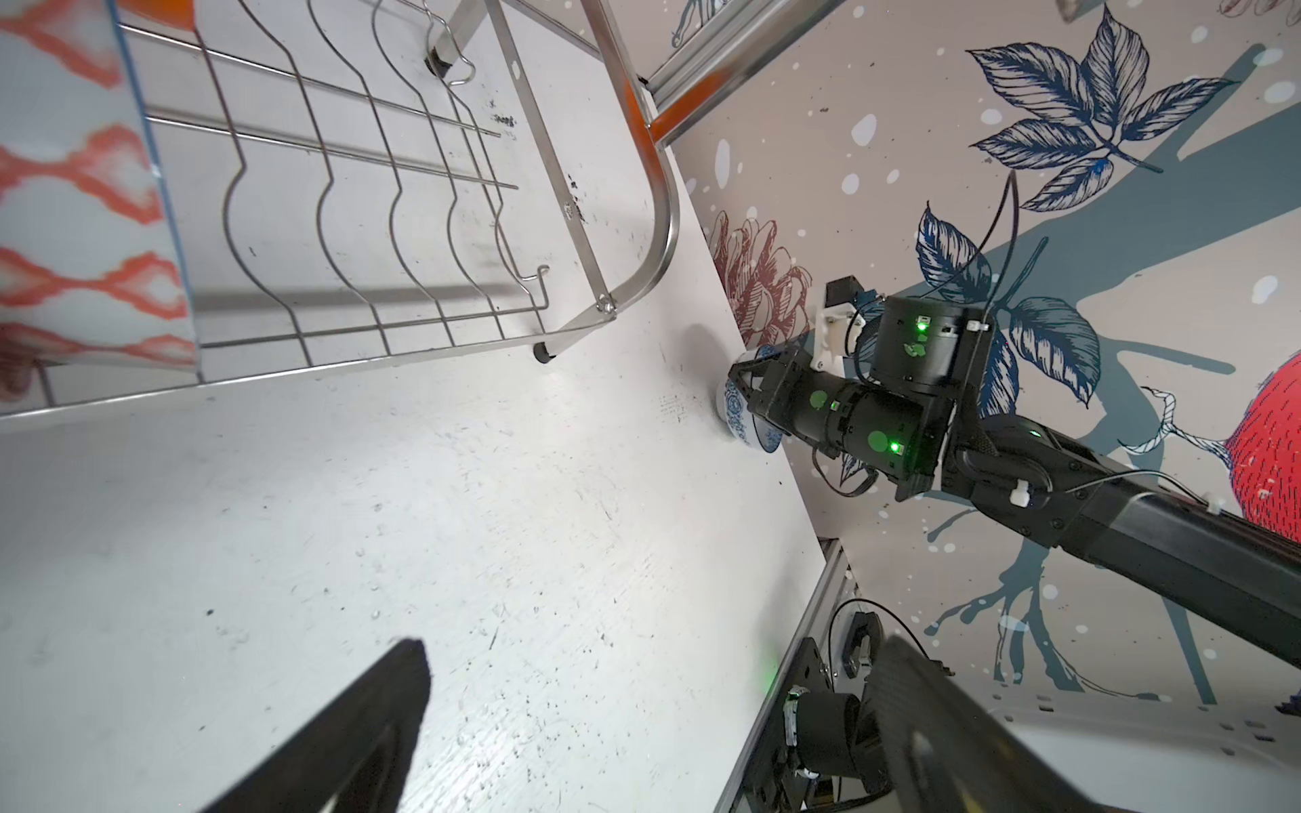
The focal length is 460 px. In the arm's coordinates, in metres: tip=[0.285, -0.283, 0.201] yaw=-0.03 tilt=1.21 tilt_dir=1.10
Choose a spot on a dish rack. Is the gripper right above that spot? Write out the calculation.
Dish rack: at (373, 246)
Spot straight below the gripper: (320, 683)
Error right in the picture ≈ -0.043 m, after correcting for the viewing angle (in raw pixels, the point is right of the landing spot)
Error up in the picture ≈ 0.212 m
Picture right, in the arm's axes = (cos(yaw), sin(yaw)) = (cos(-0.03), sin(-0.03)) = (1.000, -0.030)
Picture up, in the arm's axes = (-sin(yaw), cos(yaw)) = (0.030, 1.000)
Move = error right × picture right + error up × picture up = -0.043 × (1.000, -0.030) + 0.212 × (0.030, 1.000) = (-0.037, 0.213) m
Target = tip + move = (0.285, -0.283) + (-0.037, 0.213) = (0.248, -0.070) m
Distance to move = √((-0.037)² + 0.213²) = 0.216 m
Lined up (within 0.02 m)? 0.216 ≥ 0.02, so no
